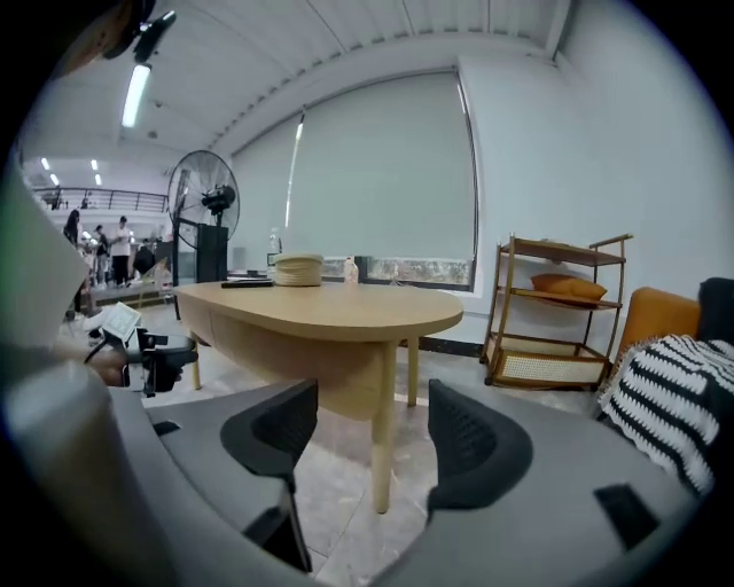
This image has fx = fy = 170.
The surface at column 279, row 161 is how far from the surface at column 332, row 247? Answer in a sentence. A straight line from the surface at column 332, row 247 to the surface at column 279, row 161 would be 1.48 meters long.
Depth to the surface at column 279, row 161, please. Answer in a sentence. From the viewpoint of this photo, the surface at column 279, row 161 is 1.74 meters away.
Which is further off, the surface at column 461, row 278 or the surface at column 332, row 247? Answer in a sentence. Of the surface at column 461, row 278 and the surface at column 332, row 247, the one farther from the camera is the surface at column 332, row 247.
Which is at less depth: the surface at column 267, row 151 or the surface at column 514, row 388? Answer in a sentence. In the comparison between the surface at column 267, row 151 and the surface at column 514, row 388, the closer to the camera is the surface at column 514, row 388.
